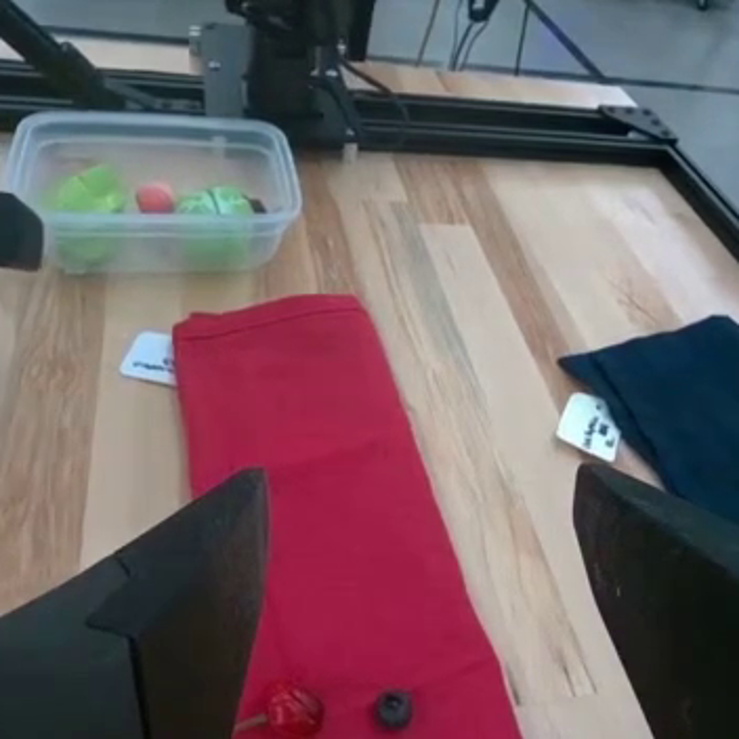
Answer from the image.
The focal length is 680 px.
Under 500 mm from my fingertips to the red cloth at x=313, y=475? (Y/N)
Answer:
Y.
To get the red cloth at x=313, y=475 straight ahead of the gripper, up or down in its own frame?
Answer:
Down.
